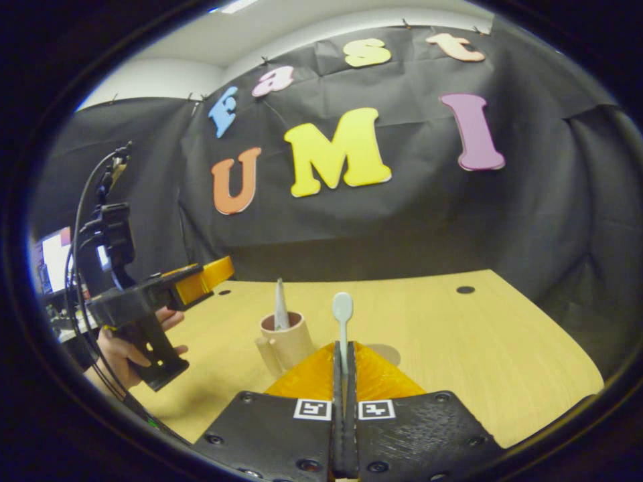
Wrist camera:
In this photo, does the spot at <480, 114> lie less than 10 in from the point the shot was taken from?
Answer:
No
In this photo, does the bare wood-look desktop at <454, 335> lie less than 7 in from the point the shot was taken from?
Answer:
No
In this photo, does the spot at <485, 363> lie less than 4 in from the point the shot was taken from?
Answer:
No
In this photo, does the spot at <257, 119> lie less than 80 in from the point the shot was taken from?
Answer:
Yes
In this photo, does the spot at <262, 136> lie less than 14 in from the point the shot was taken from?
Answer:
No
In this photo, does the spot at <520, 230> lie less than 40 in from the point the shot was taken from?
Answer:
Yes
